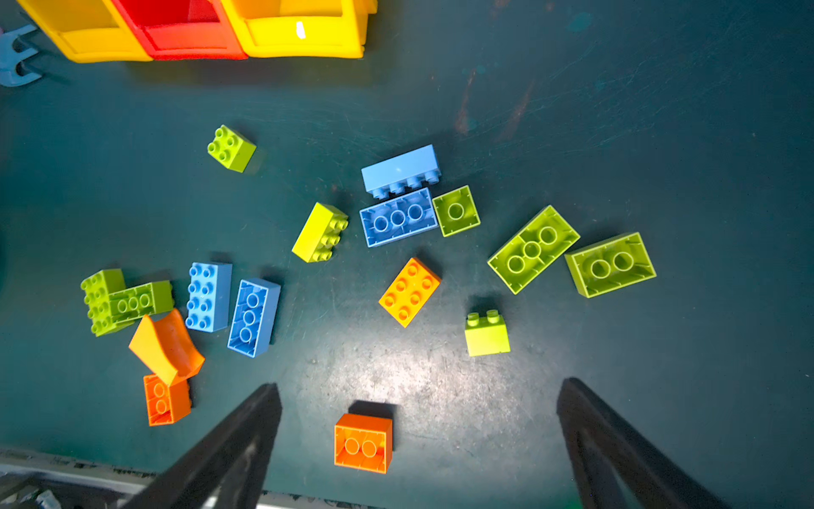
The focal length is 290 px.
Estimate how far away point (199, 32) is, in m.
0.272
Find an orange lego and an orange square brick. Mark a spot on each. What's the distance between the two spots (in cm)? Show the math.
Orange lego: pixel (405, 297), depth ≈ 24.8 cm
Orange square brick: pixel (168, 400), depth ≈ 30.0 cm
Offset in the image plane ≈ 27.3 cm
Depth offset = 30.0 − 24.8 = 5.2 cm
Straight-line distance = √(offset in the image plane² + depth offset²) = √(27.3² + 5.2²) = 27.8 cm
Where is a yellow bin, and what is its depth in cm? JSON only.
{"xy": [278, 27], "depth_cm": 25.6}
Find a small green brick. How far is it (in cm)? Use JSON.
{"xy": [547, 237], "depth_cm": 22.9}
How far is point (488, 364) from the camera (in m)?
0.250
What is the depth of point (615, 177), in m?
0.233
